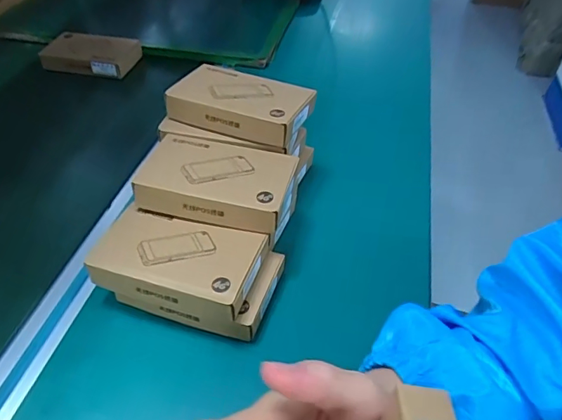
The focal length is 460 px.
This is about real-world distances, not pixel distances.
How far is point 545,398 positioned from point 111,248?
34.1 cm

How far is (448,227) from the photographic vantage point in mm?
2222

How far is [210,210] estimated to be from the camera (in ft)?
1.271

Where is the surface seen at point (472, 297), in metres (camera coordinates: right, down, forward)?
(0.983, 0.450, 2.340)

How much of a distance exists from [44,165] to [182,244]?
1.554 ft

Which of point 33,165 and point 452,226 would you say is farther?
point 452,226

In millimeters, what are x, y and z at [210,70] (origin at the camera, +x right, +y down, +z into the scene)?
(-76, -151, 492)

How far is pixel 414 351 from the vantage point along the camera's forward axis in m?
0.289

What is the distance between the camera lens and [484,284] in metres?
0.389

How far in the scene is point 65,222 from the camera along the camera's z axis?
2.363 feet

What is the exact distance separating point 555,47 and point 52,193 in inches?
81.48

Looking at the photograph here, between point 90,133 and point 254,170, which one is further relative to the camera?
point 90,133

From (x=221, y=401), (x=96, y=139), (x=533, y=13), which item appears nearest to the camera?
(x=221, y=401)

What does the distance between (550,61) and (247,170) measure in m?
2.101

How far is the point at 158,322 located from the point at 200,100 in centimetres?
21.2

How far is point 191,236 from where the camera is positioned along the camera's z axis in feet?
1.265

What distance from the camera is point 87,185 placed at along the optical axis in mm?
712

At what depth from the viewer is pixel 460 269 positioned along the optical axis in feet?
7.555

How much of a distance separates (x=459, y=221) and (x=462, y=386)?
2124 mm

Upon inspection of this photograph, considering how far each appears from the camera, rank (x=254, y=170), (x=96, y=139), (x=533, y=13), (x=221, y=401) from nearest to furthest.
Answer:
(x=221, y=401)
(x=254, y=170)
(x=96, y=139)
(x=533, y=13)

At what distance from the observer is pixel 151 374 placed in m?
0.391

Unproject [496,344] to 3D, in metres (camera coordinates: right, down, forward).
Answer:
(0.149, 0.093, 0.315)

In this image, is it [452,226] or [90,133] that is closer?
[90,133]
